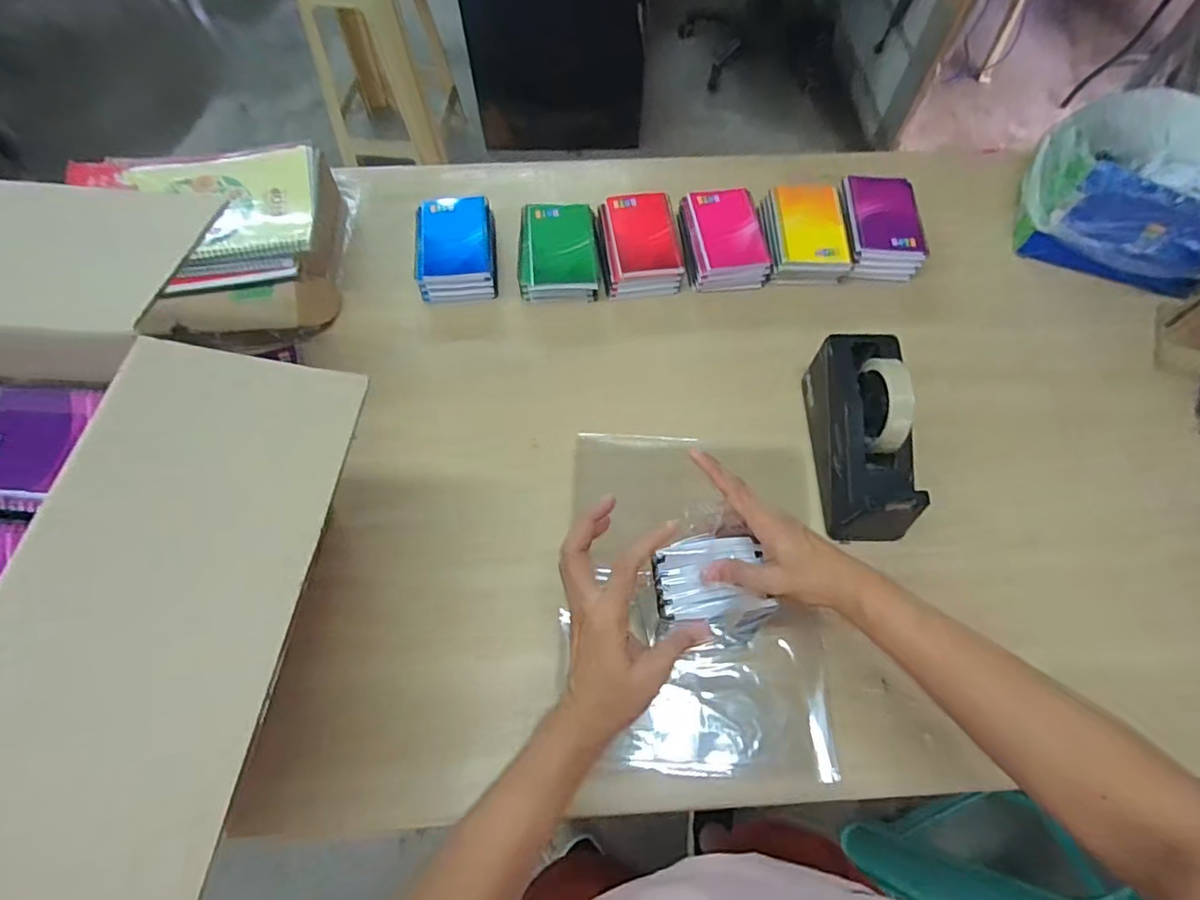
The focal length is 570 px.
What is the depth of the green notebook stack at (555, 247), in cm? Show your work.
Opposite edges: (560, 204), (560, 299)
Actual size ≈ 12.3 cm
Size in the image = 299 − 204 = 95 px
Distance = focal length × actual size / size in the image = 570 × 12.3 / 95 = 73.8 cm
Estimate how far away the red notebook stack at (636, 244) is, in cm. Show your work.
Opposite edges: (644, 192), (644, 296)
Actual size ≈ 13.4 cm
Size in the image = 296 − 192 = 104 px
Distance = focal length × actual size / size in the image = 570 × 13.4 / 104 = 73.4 cm
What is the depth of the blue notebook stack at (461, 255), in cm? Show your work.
Opposite edges: (455, 198), (455, 301)
Actual size ≈ 13.5 cm
Size in the image = 301 − 198 = 103 px
Distance = focal length × actual size / size in the image = 570 × 13.5 / 103 = 74.7 cm
